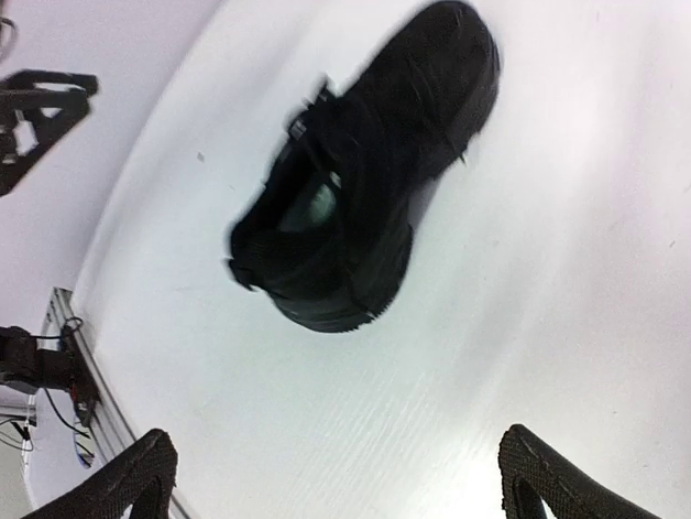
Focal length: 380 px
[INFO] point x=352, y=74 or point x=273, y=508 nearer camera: Point x=273, y=508
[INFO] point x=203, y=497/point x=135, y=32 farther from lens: Point x=135, y=32
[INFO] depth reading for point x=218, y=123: 17.9 in
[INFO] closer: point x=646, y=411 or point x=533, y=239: Point x=646, y=411
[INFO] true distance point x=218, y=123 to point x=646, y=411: 20.6 in
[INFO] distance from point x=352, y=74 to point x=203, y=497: 17.9 in
